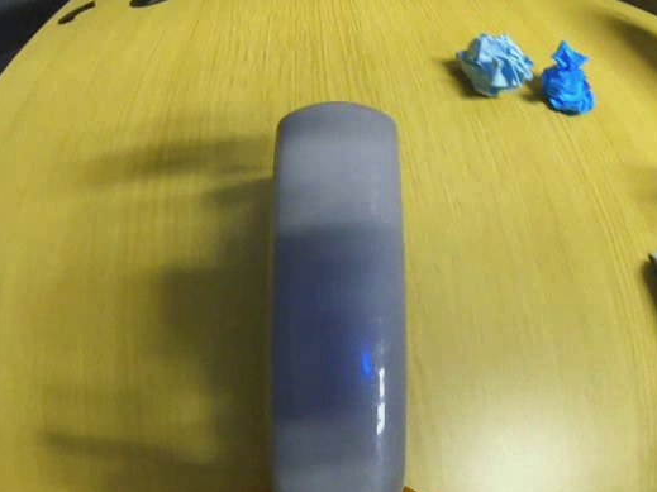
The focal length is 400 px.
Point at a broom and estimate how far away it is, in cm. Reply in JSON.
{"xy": [338, 319], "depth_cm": 10.6}
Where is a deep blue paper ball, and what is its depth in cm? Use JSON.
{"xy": [567, 81], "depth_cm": 18.6}
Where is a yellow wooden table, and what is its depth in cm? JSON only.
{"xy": [113, 281], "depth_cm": 16.8}
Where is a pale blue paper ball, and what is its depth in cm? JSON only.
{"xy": [495, 63], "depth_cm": 17.5}
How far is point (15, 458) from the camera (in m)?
0.139
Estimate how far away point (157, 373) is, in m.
0.158
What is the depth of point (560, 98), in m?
0.195
